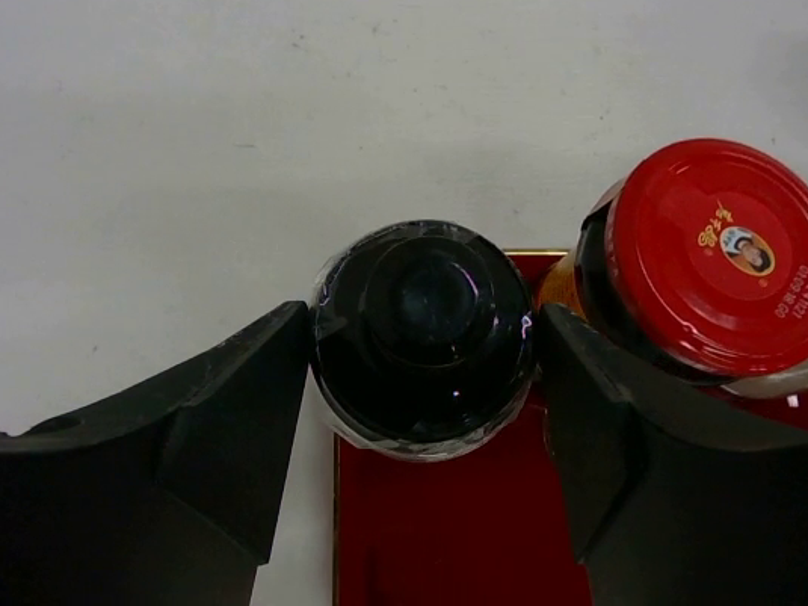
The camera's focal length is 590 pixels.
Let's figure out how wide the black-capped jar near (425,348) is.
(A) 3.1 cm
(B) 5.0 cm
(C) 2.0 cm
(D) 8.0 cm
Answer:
B
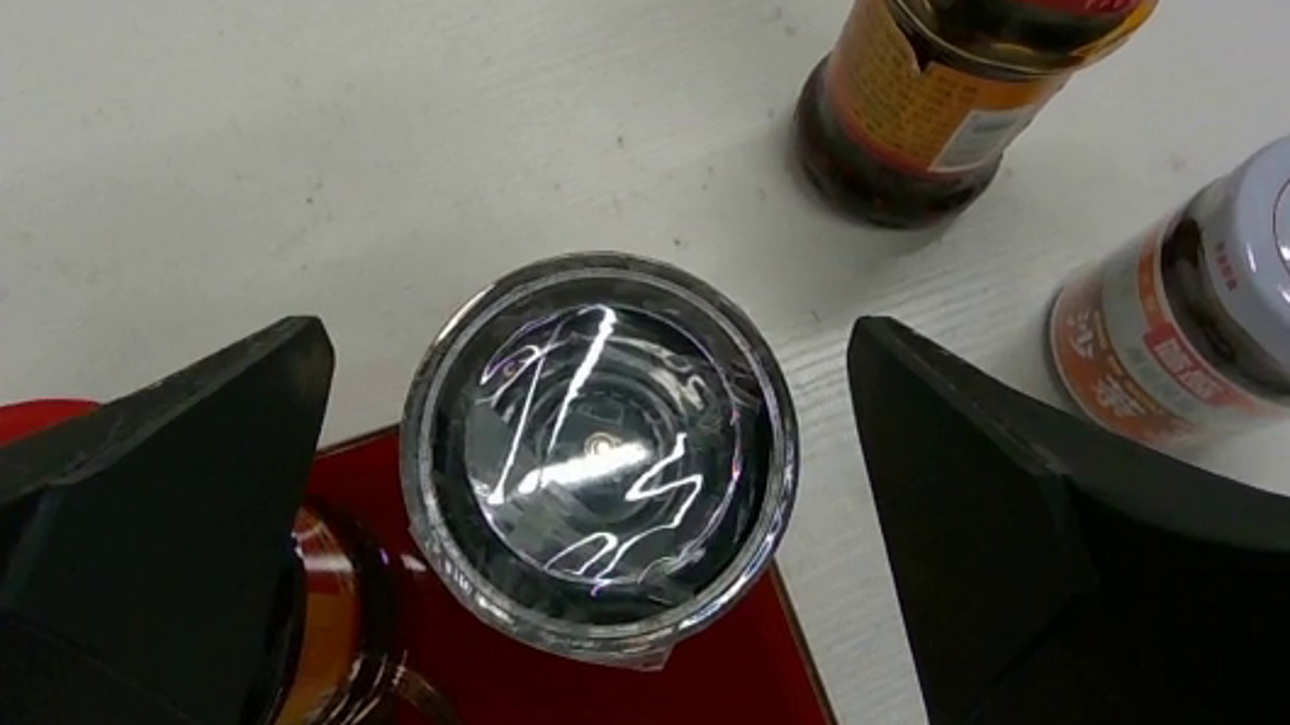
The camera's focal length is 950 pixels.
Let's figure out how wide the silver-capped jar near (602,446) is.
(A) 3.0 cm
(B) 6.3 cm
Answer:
B
